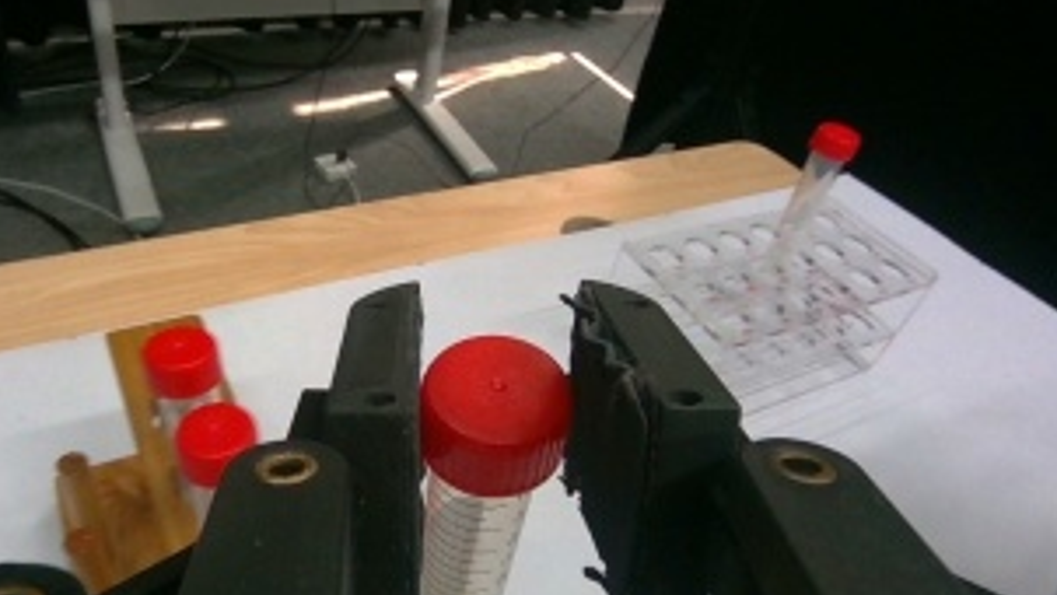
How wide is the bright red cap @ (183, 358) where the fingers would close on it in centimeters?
approximately 1.9 cm
